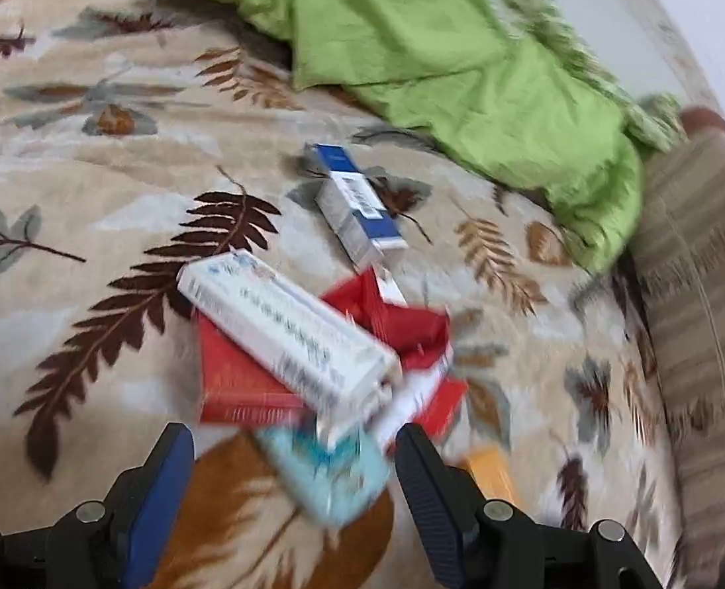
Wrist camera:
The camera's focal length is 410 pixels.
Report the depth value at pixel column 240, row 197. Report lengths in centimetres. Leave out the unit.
28.3
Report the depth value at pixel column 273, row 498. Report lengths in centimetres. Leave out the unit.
18.1
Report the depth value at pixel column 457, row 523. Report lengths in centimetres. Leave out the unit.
7.6
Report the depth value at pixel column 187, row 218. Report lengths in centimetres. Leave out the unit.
24.8
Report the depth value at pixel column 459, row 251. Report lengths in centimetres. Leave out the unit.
42.0
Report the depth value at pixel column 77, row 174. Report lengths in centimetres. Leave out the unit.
21.4
